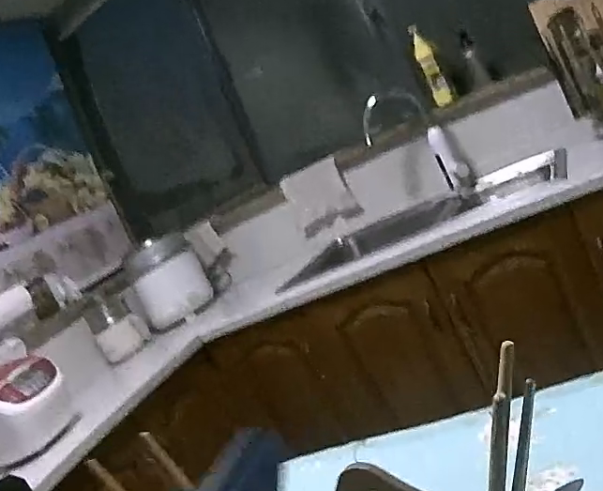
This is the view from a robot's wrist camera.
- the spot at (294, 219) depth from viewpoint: 2.04 metres
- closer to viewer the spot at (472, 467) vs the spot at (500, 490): the spot at (500, 490)
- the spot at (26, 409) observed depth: 1.21 metres
